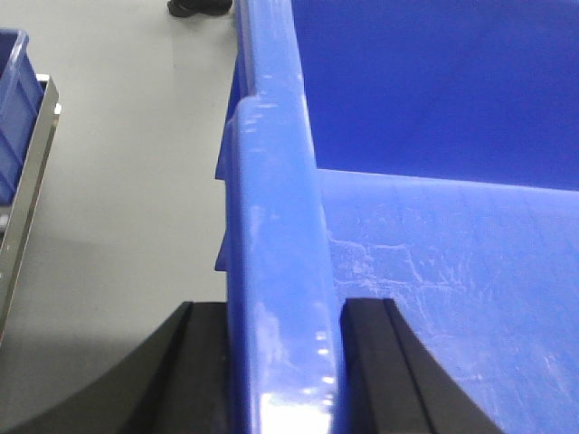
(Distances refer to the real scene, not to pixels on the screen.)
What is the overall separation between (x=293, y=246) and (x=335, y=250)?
0.201 m

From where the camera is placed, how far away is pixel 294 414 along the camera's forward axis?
0.260 feet

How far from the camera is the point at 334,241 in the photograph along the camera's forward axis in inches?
12.07

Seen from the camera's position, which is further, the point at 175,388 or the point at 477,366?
the point at 477,366

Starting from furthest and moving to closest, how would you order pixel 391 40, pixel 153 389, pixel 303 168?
pixel 391 40, pixel 303 168, pixel 153 389

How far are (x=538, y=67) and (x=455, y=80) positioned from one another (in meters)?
0.046

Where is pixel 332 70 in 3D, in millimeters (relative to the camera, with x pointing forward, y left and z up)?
(256, -31, 73)

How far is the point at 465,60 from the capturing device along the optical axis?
0.254 meters

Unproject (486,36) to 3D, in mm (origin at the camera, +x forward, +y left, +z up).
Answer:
(241, -111, 86)

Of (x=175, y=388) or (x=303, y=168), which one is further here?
(x=303, y=168)

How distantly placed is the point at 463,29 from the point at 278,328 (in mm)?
210

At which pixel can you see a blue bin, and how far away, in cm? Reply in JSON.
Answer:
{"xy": [271, 181], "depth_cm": 11.8}

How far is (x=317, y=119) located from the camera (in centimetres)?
29.1

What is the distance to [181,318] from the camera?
0.321 feet

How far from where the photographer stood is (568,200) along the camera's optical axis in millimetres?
419

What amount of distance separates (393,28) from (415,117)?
80mm

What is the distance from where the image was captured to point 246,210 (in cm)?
11.2

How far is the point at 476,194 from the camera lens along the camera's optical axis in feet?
1.287
